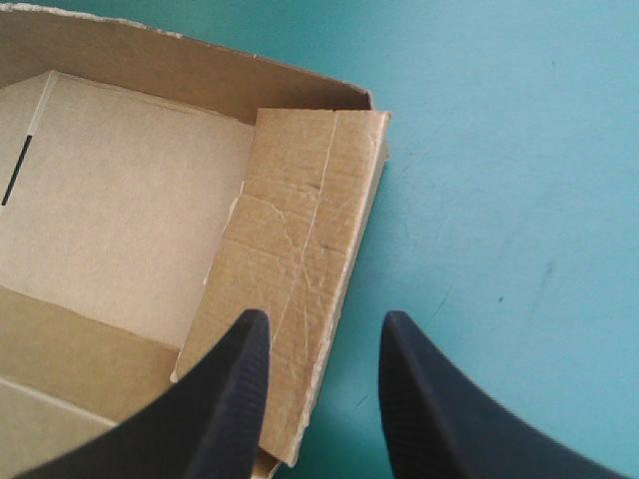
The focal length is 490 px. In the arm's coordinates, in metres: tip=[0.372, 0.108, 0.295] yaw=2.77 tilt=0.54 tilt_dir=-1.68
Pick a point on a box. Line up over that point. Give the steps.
Box: pixel (190, 180)
Spot straight below the gripper: (366, 312)
Gap right in the image ≈ -0.130 m
Gap up in the image ≈ 0.093 m
Image right, in the arm's axes = (cos(yaw), sin(yaw)) = (cos(2.77), sin(2.77)) = (-0.932, 0.363)
Image up, in the arm's axes = (-sin(yaw), cos(yaw)) = (-0.363, -0.932)
Move = gap right × image right + gap up × image up = -0.130 × (-0.932, 0.363) + 0.093 × (-0.363, -0.932) = (0.087, -0.134) m
Goal = tip + move = (0.372, 0.108) + (0.087, -0.134) = (0.459, -0.026) m
Length of the move = √(0.087² + (-0.134)²) = 0.160 m
Already lined up (within 0.02 m)? 0.160 ≥ 0.02, so no
